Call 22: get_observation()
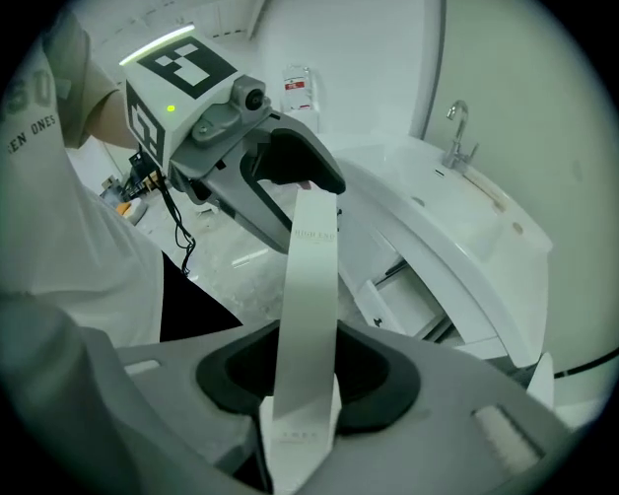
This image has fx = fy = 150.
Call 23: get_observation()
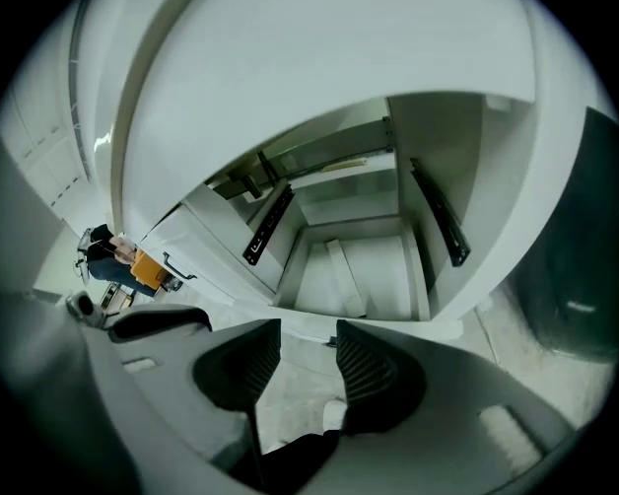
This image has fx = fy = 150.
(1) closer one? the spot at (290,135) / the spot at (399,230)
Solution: spot at (399,230)
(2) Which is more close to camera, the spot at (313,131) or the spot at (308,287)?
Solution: spot at (308,287)
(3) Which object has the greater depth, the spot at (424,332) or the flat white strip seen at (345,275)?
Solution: flat white strip seen at (345,275)
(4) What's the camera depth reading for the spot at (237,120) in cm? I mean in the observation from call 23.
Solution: 5.6
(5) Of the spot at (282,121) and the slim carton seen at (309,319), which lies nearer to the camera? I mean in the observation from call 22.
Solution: slim carton seen at (309,319)
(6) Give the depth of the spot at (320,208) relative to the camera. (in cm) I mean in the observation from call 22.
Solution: 11.7
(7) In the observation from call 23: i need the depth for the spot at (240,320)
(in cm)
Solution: 77.3
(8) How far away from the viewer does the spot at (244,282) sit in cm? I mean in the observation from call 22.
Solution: 104.6
